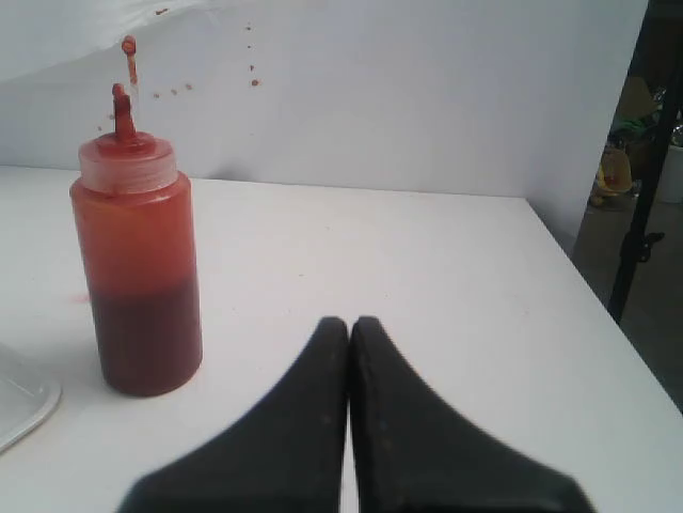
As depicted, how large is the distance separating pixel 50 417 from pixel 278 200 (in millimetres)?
394

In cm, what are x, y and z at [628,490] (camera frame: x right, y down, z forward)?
(17.8, 15.7, 32.8)

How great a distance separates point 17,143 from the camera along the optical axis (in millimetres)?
730

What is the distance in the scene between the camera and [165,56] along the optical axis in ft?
2.163

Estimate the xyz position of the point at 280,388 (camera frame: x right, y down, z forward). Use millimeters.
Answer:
(-10, 25, 85)

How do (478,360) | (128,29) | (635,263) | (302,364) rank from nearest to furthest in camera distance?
(302,364)
(478,360)
(128,29)
(635,263)

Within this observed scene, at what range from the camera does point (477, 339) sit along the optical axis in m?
0.454

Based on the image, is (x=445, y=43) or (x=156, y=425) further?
(x=445, y=43)

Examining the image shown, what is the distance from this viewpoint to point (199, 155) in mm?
730

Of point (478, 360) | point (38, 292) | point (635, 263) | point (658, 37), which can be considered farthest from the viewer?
point (658, 37)

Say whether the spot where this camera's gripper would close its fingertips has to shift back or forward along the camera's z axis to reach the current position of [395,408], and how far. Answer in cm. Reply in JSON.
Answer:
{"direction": "back", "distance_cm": 4.2}

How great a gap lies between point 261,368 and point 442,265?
0.241 metres

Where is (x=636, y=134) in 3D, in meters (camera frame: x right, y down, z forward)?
(1.682, -0.572, 3.017)

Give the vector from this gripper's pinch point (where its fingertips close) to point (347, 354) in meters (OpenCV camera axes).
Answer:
(0.000, -0.011, -0.020)

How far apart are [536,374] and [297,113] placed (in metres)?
0.438

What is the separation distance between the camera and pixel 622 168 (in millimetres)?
2716

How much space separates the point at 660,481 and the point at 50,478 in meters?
0.373

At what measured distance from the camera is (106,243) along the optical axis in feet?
1.038

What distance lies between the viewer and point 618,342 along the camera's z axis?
0.463 meters

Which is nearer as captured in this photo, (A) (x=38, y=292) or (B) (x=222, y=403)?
(B) (x=222, y=403)

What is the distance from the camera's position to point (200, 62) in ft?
2.173

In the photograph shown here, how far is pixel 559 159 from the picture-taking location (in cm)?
69.9

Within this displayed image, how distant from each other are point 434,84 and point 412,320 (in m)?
0.329

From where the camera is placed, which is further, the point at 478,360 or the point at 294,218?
the point at 294,218

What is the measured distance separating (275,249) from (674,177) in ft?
9.215

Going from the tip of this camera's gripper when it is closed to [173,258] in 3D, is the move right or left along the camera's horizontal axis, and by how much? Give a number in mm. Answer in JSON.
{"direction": "left", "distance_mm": 109}

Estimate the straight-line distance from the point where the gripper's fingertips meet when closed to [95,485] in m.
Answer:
0.264
